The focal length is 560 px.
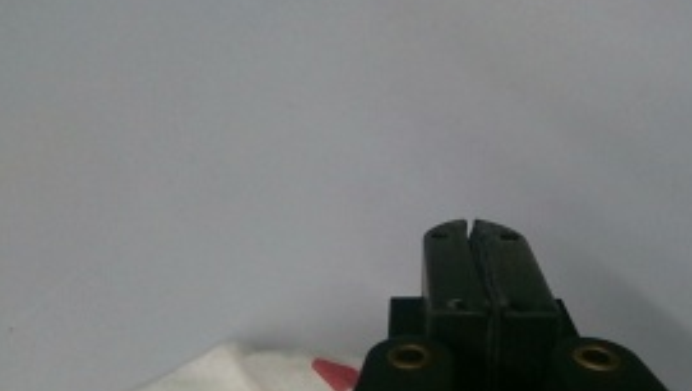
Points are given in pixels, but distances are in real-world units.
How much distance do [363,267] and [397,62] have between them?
0.083m

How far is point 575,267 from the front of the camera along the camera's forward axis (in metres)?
0.151

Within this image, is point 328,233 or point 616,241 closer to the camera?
point 616,241

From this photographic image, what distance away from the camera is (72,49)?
269mm

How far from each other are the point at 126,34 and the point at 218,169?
99 millimetres

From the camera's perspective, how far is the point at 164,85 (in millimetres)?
240

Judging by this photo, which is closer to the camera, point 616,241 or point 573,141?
point 616,241

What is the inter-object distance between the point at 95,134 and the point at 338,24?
107 millimetres

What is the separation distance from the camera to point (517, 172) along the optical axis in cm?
17.2

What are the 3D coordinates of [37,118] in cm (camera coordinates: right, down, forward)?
(-12.8, -3.2, 25.1)

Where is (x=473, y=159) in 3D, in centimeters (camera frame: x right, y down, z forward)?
(4.2, -1.2, 17.9)

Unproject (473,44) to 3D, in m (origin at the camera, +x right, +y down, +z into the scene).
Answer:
(0.048, -0.056, 0.204)

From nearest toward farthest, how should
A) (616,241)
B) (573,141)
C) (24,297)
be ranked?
1. (616,241)
2. (573,141)
3. (24,297)

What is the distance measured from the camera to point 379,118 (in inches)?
7.84

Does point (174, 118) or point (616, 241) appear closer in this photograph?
point (616, 241)

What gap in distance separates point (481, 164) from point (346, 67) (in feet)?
0.230

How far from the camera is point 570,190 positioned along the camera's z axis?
16.3 cm

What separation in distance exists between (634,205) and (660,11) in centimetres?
8.0

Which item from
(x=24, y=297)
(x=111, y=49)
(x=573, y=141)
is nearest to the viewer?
(x=573, y=141)

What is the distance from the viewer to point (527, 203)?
6.52 inches

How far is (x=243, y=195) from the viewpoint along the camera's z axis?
199mm

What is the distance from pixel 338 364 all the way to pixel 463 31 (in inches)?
5.13

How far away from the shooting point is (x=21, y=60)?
0.275 meters
